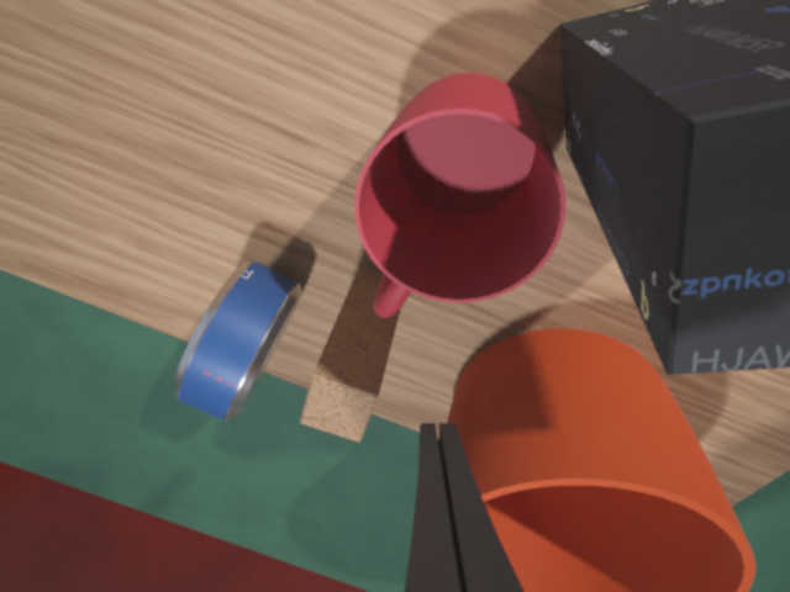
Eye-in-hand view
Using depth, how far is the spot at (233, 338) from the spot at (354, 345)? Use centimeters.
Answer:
About 6 centimeters
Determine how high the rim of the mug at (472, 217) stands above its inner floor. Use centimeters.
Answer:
About 8 centimeters
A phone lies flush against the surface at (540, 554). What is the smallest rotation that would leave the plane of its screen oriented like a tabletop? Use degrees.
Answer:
About 88 deg
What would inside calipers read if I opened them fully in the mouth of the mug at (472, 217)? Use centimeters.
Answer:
About 7 centimeters
